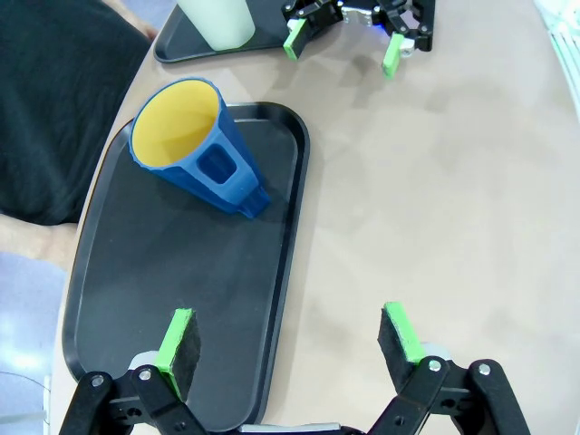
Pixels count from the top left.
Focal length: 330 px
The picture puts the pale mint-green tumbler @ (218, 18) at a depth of 0.332 m.
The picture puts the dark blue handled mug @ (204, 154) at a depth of 0.202 m.
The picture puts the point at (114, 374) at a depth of 0.297 m.
